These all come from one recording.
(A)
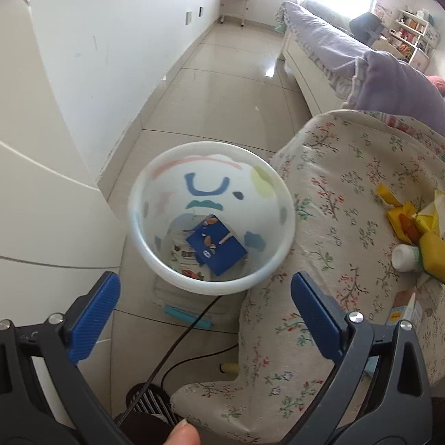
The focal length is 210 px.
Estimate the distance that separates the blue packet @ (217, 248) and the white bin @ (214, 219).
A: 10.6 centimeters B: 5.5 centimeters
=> B
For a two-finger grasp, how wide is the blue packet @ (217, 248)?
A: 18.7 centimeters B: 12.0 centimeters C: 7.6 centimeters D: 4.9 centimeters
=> C
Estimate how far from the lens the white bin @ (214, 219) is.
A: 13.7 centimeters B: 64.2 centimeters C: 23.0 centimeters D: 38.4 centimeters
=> D
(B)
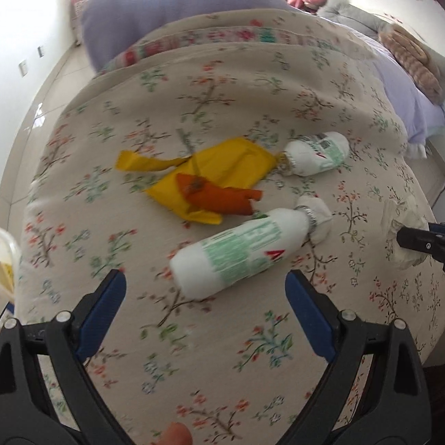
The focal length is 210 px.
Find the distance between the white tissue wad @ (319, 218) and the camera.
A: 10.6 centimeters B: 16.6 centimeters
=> B
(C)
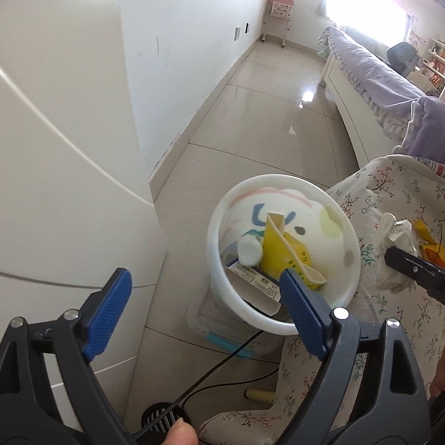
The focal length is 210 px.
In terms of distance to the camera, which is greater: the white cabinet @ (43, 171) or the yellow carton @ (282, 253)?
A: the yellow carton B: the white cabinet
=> A
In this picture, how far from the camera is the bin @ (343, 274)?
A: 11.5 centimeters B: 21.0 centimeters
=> B
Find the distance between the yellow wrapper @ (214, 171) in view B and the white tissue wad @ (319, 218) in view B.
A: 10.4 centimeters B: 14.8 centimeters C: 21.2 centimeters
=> A
